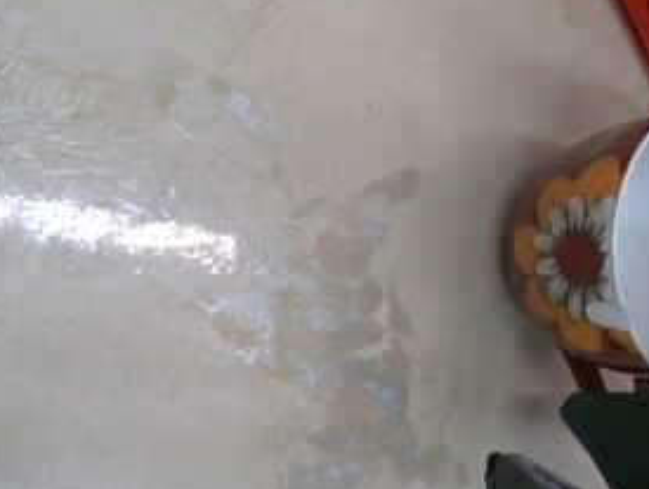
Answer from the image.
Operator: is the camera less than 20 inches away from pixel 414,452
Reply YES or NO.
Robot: YES.
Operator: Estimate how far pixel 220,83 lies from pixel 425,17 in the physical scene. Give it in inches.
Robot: Roughly 4.2 inches.
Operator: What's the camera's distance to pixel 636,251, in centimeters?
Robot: Roughly 44.7 centimeters.
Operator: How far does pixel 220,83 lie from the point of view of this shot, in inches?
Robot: Roughly 13.8 inches.
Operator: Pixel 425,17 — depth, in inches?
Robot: Roughly 16.1 inches.
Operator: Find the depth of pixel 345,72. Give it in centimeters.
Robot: Roughly 38.3 centimeters.
